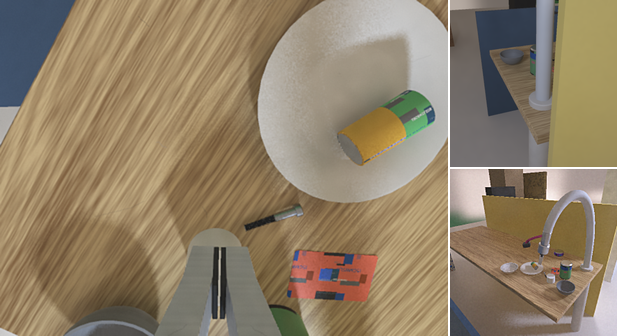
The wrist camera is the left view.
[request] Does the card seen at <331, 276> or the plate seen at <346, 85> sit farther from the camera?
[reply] The card.
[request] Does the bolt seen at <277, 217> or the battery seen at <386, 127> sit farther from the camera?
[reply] The bolt.
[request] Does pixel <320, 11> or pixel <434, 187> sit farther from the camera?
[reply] Pixel <434, 187>.
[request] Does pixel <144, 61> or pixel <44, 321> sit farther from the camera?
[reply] Pixel <44, 321>.
